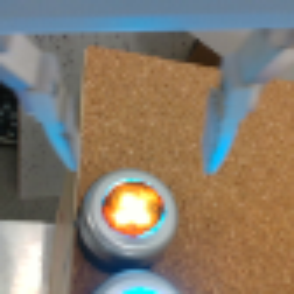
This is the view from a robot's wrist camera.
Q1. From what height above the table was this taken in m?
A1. The camera is at 0.260 m.

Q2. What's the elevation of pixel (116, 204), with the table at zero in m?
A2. It's 0.042 m up.

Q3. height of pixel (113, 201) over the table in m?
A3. Its height is 0.041 m.

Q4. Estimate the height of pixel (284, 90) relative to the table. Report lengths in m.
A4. It's 0.000 m up.

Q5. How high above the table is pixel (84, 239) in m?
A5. It's 0.020 m up.

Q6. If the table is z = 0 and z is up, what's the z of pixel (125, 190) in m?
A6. It's 0.042 m up.

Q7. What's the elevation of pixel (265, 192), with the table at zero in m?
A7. It's 0.000 m up.

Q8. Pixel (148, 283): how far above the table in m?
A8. Its height is 0.040 m.

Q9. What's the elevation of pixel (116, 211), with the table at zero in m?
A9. It's 0.041 m up.

